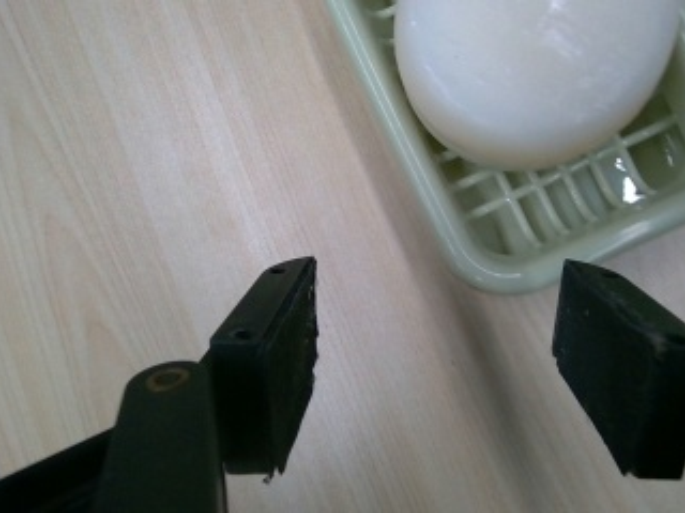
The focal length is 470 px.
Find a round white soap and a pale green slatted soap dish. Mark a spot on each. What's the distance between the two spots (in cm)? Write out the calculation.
Round white soap: pixel (538, 75), depth ≈ 10.9 cm
Pale green slatted soap dish: pixel (504, 272), depth ≈ 12.8 cm
Gap in the image plane ≈ 4.7 cm
Depth gap = 12.8 − 10.9 = 1.9 cm
Total distance = √(gap in the image plane² + depth gap²) = √(4.7² + 1.9²) = 5.1 cm
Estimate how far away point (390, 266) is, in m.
0.161
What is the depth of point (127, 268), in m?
0.172
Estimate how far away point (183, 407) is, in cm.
6.1
